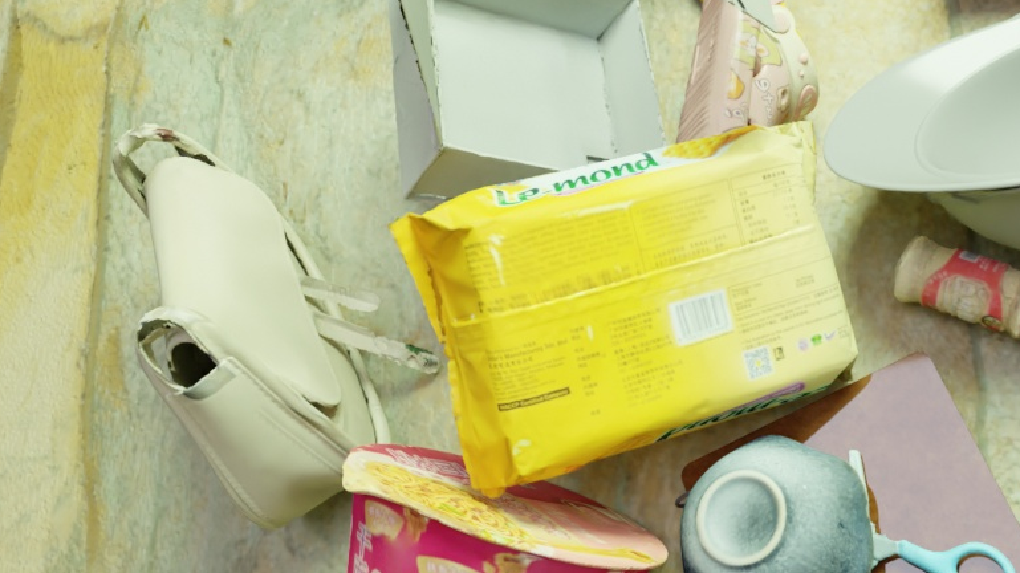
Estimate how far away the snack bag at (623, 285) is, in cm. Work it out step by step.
Edges: (447, 362), (828, 240)
Actual size ≈ 21.3 cm
Size in pixels = √((828 - 447)² + (362 - 240)²) = 400 px
Focal length ≈ 1220 px
Depth = focal length × actual size / size in pixels = 1220 × 21.3 / 400 = 65.0 cm
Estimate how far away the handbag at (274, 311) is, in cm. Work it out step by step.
Edges: (113, 168), (389, 431)
Actual size ≈ 23.5 cm
Size in pixels = √((389 - 113)² + (431 - 168)²) = 381 px
Depth = focal length × actual size / size in pixels = 1220 × 23.5 / 381 = 75.2 cm
